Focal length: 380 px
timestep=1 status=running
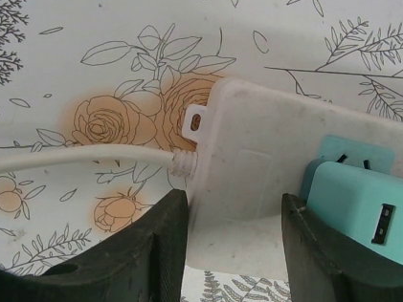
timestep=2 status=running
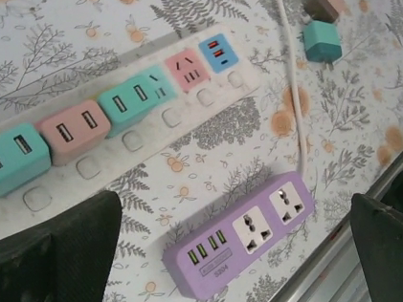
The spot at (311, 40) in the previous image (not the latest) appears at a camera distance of 16.7 cm.
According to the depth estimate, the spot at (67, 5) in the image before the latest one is 15.3 cm from the camera.
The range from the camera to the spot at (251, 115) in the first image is 13.7 cm.
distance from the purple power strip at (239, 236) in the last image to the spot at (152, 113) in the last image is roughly 13.3 cm
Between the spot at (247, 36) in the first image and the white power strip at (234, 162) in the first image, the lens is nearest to the white power strip at (234, 162) in the first image.
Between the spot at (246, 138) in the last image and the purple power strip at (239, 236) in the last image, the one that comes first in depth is the purple power strip at (239, 236) in the last image.
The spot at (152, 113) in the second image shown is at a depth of 32.6 cm.
